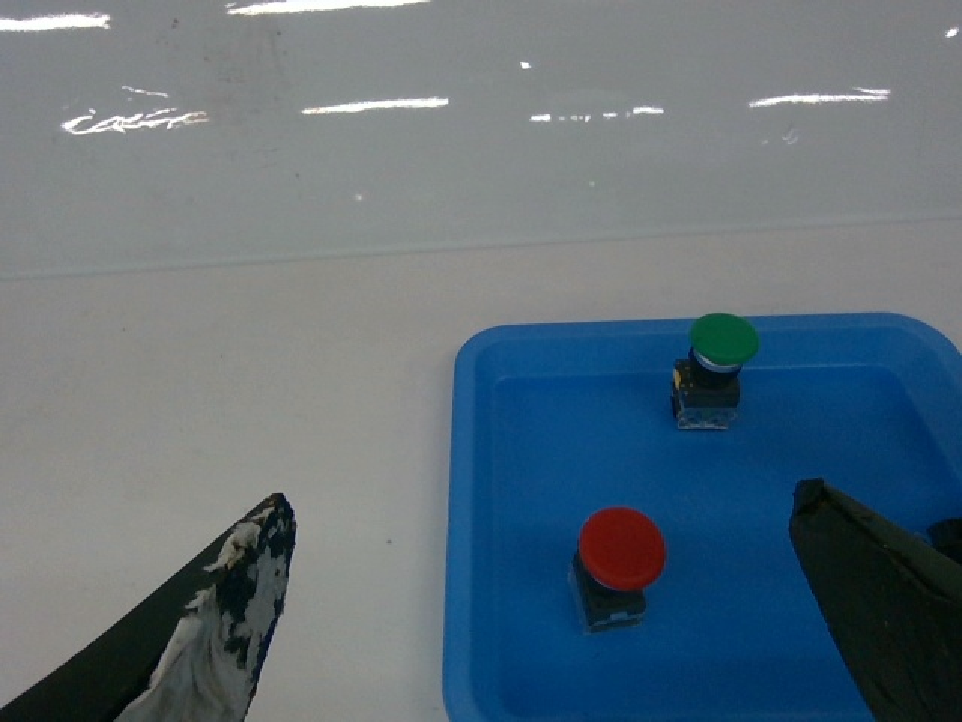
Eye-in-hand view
From the green button near (723, 337), which vertical direction in the image leads to the red button near (623, 552)? Say up or down.
=> down
To move the shallow blue tray near (565, 432) onto the spot where the green button near (723, 337) is, which way and how far in camera left/right, up/down and forward/back?
=> right by 8.2 cm / up by 5.8 cm / back by 5.3 cm
Judging by depth from the camera, is the red button near (623, 552) closer or farther than the shallow blue tray near (565, 432)?
=> closer
Looking at the image, is the red button near (623, 552) to the left or to the right of the gripper's fingertips?
=> right
